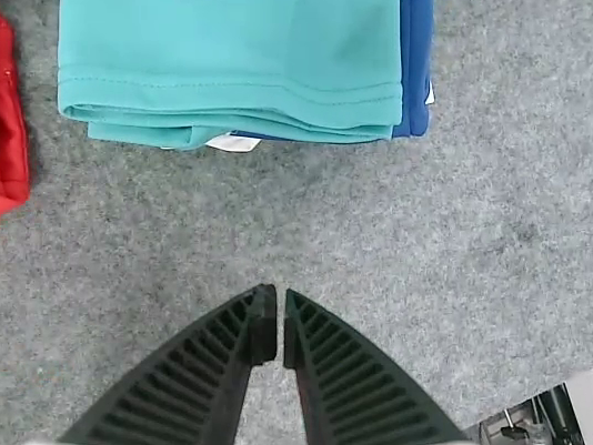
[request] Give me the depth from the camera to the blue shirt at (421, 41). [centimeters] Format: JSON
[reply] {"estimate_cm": 22}
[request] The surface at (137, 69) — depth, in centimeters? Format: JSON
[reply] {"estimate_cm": 21}
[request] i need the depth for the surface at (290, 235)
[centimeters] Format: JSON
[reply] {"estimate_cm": 28}
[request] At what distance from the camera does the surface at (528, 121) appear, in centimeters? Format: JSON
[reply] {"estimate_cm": 29}
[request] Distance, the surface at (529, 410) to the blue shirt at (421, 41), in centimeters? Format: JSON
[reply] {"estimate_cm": 120}
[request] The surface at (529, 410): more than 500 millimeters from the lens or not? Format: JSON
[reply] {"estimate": true}
